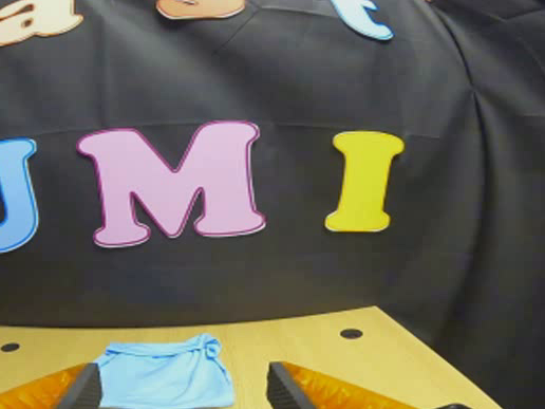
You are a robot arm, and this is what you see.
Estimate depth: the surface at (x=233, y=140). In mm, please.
Approximately 630 millimeters.

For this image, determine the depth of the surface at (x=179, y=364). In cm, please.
Approximately 59.5 centimeters.

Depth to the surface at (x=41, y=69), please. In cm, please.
Approximately 45.8 centimeters.

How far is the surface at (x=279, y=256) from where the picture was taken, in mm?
Approximately 750 millimeters.

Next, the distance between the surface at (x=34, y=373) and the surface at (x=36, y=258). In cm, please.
Approximately 31.5 centimeters.

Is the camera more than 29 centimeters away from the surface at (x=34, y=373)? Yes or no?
Yes.

